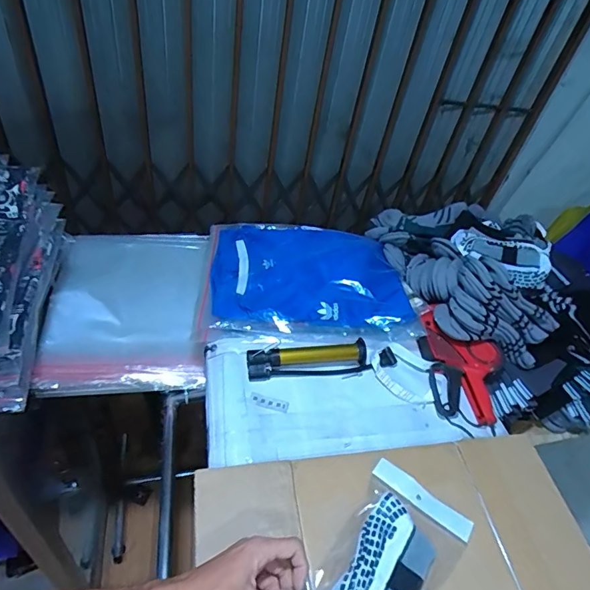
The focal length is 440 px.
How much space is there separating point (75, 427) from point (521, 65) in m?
1.935

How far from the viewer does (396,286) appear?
835mm

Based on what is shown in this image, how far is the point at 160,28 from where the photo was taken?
151.2 centimetres

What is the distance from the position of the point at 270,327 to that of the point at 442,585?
422 millimetres

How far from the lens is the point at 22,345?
0.589 metres

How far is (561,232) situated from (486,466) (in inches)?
40.37

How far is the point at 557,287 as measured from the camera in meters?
0.940

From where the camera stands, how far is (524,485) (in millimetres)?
615

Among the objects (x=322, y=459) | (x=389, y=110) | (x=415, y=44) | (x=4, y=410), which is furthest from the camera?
(x=389, y=110)

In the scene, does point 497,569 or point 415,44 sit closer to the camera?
point 497,569

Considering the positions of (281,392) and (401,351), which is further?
(401,351)

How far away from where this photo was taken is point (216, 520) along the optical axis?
0.538 meters

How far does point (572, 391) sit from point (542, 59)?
1431 millimetres

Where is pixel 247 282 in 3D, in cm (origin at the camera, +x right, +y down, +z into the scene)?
(-8.6, -2.2, 80.4)

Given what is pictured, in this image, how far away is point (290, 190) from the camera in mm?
1934

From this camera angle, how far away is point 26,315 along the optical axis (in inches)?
24.66

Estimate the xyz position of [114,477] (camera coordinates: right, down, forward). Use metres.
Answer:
(-0.612, 0.620, 1.525)

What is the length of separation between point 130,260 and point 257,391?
513 mm

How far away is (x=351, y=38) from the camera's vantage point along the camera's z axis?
5.065 feet

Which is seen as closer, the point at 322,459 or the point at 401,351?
the point at 322,459

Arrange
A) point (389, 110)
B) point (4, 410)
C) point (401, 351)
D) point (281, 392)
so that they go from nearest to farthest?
point (4, 410) → point (281, 392) → point (401, 351) → point (389, 110)

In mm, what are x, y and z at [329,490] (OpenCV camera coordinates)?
(46, 258, 584)

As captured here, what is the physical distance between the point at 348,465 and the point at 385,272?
38.5 centimetres
